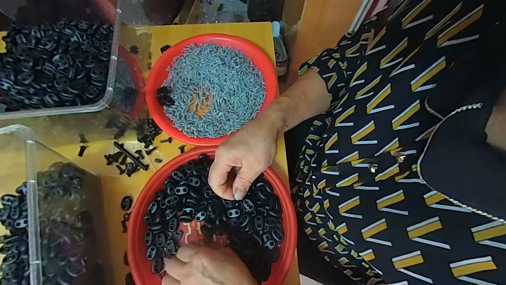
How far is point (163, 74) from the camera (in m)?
0.395
